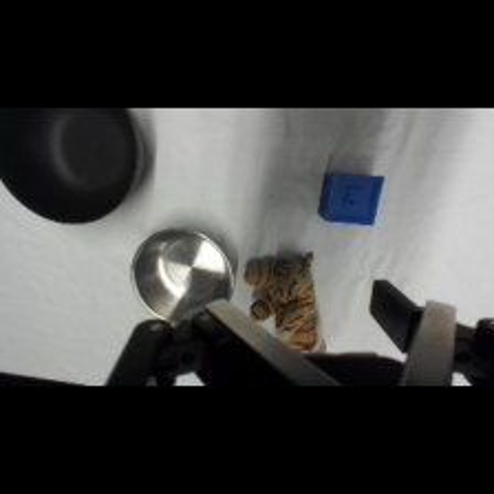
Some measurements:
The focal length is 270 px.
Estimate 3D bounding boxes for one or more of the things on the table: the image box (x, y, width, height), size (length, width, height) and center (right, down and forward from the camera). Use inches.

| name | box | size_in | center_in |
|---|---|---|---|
| tiger plush toy | [245, 254, 81, 99] | [6.0, 3.6, 2.3] | [2.2, 3.6, 14.5] |
| silver metal bowl | [132, 229, 102, 93] | [5.0, 4.9, 1.6] | [-3.6, 1.5, 14.7] |

